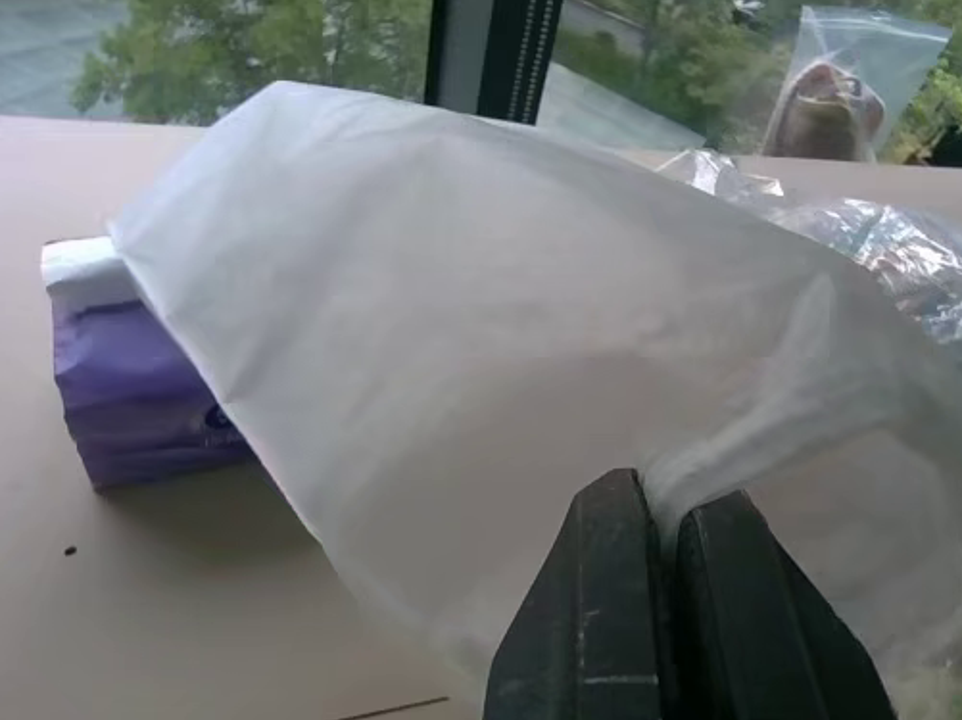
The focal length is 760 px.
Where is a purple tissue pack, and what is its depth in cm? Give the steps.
Location: (135, 394)
Edge pixels: (72, 240), (174, 474)
Span in the image = √((174 − 72)² + (474 − 240)²) = 255 px
True span ≈ 8.8 cm
Distance from the camera = focal length × true span / span in the image = 760 × 8.8 / 255 = 26.2 cm
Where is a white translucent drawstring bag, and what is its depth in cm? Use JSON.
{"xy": [527, 354], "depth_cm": 12.2}
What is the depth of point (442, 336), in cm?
12.8
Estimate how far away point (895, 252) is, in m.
0.41
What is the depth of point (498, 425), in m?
0.12
